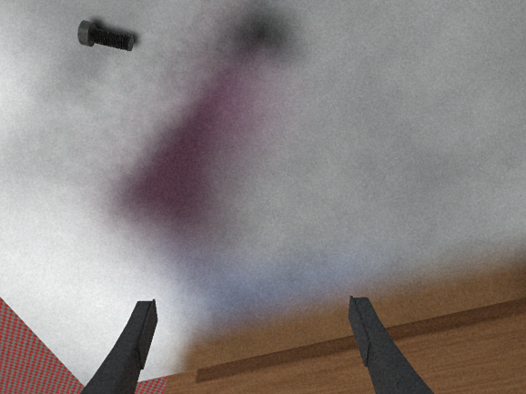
Question: What depth does the camera see the spot at (331, 10) at?
Answer: 0.246 meters.

Question: What's the range from the camera to the bolt?
Answer: 0.248 meters.

Question: Tell me the end-effector-frame translation to the spot at (322, 86).
Answer: 0.051 meters right, then 0.043 meters up, then 0.174 meters forward.

Question: Operator check: the bolt left or right of TCP?
Answer: Left.

Question: What is the projected distance from the fingertips to the spot at (44, 56) along the approach direction?
Answer: 0.177 meters.

